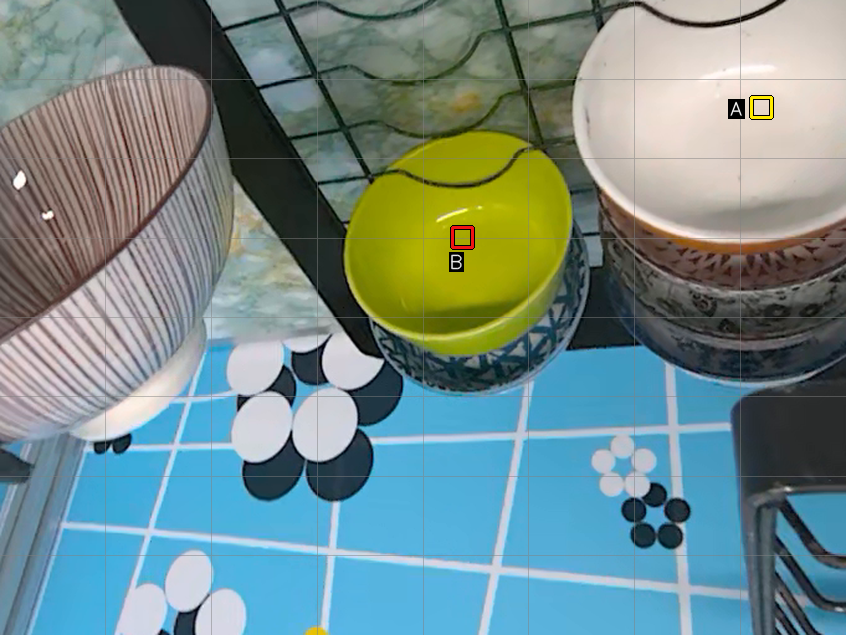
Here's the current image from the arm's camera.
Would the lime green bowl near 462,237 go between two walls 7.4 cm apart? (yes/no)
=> No.
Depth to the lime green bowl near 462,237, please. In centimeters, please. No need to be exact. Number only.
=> 44
